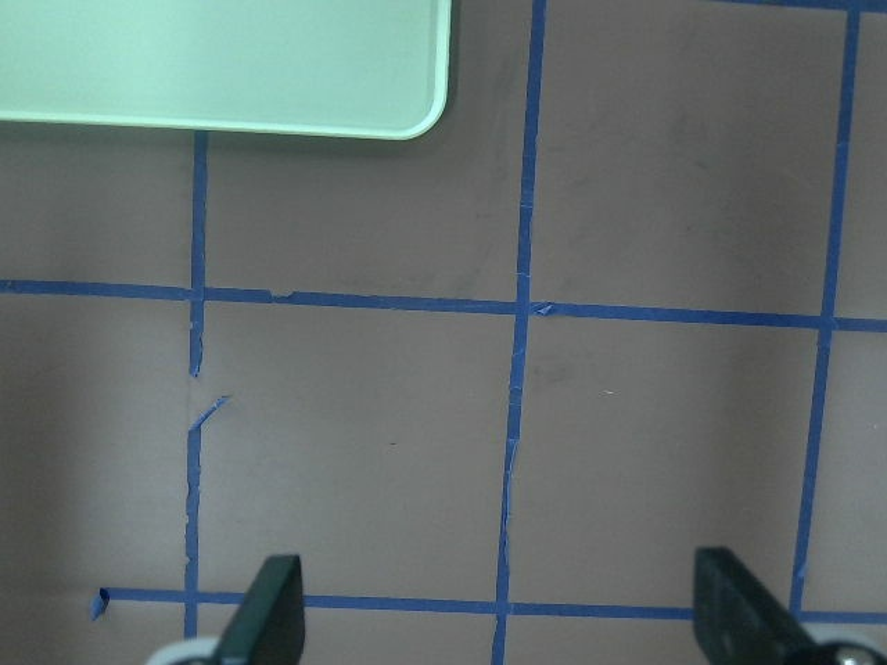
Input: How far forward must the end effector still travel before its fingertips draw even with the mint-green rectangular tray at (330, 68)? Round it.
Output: Approx. 33 centimeters.
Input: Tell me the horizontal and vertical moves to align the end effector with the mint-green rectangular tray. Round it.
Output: Left by 10 centimeters and up by 22 centimeters.
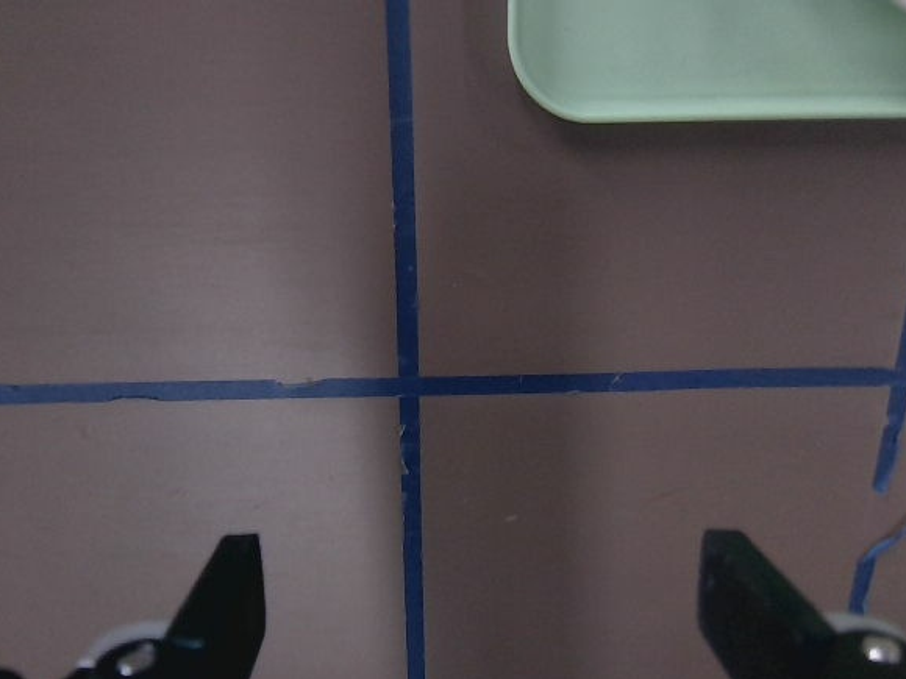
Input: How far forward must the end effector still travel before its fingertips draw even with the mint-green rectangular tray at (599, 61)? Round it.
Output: Approx. 14 centimeters.
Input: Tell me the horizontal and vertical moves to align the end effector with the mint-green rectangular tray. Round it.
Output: Right by 5 centimeters and up by 13 centimeters.
